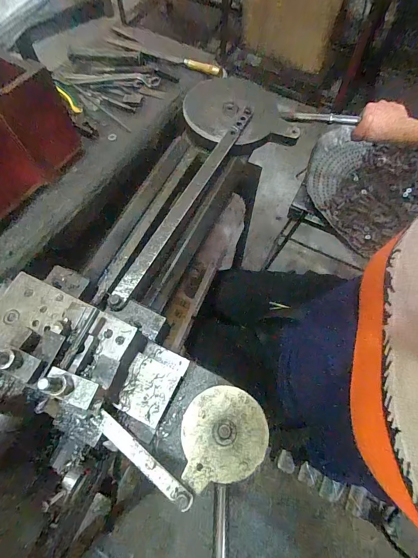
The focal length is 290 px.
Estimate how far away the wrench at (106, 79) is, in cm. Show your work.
Edge pixels: (52, 77), (160, 79)
Actual size across the line of sight ≈ 24.2 cm
Size in the image = √((160 - 52)² + (79 - 77)²) = 108 px
Distance = focal length · actual size / size in the image = 290 · 24.2 / 108 = 65.0 cm
